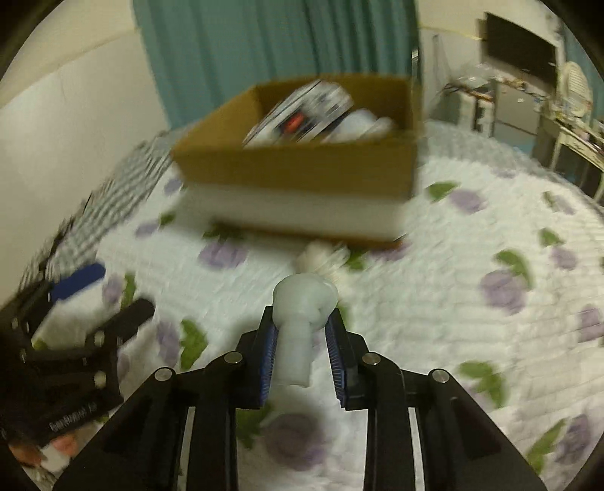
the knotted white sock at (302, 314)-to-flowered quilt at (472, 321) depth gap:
39 mm.
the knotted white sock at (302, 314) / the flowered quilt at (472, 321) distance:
138 mm.
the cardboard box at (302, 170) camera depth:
157 mm.
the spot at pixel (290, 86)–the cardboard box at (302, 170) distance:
201 mm.
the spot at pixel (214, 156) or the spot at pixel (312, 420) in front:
The spot at pixel (312, 420).
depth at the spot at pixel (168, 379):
61 mm.
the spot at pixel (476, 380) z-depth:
110 mm.
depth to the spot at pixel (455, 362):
125 mm.
